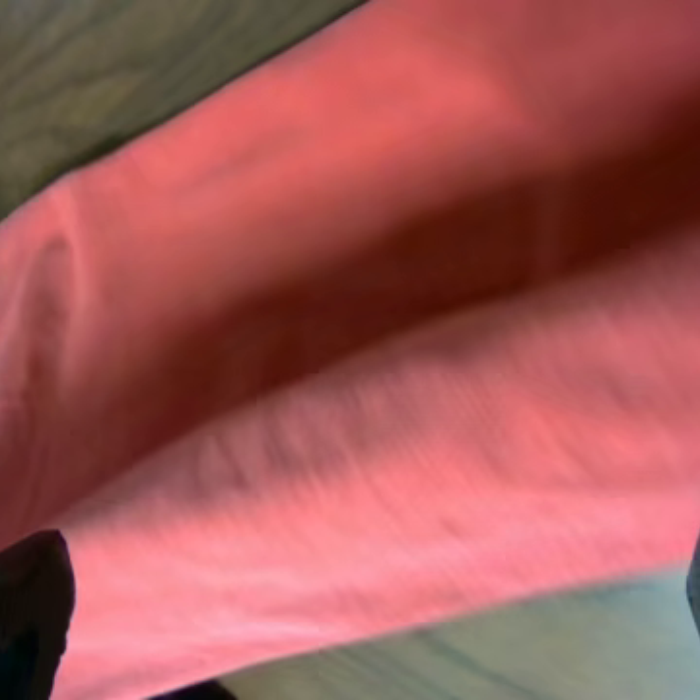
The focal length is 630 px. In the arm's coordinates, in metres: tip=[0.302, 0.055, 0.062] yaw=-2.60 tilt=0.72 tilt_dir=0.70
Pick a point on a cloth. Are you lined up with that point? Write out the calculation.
Cloth: at (525, 294)
Going straight down, the gripper lands at: (555, 410)
Gap right in the image: about -0.017 m
Gap up in the image: about 0.017 m
Image right, in the arm's axes = (cos(yaw), sin(yaw)) = (cos(-2.60), sin(-2.60)) = (-0.857, -0.516)
Image up, in the arm's axes = (-sin(yaw), cos(yaw)) = (0.516, -0.857)
Move = gap right * image right + gap up * image up = -0.017 * (-0.857, -0.516) + 0.017 * (0.516, -0.857) = (0.023, -0.006) m
Goal = tip + move = (0.302, 0.055) + (0.023, -0.006) = (0.325, 0.049) m
Distance to move = sqrt(0.023^2 + (-0.006)^2) = 0.024 m
Lined up (within 0.02 m)? 0.024 >= 0.02, so no
